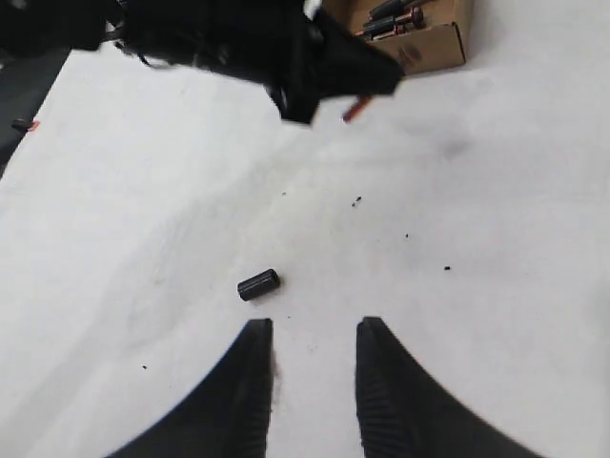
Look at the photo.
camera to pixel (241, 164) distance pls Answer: 19.7 inches.
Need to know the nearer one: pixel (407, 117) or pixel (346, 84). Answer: Pixel (346, 84).
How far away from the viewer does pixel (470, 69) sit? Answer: 16.9 inches.
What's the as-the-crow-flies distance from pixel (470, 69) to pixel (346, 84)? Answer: 7.1 inches.
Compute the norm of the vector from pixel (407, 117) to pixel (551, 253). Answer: 6.9 inches.
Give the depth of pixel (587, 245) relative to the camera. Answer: 12.6 inches.
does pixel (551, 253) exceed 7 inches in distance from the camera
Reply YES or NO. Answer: YES.
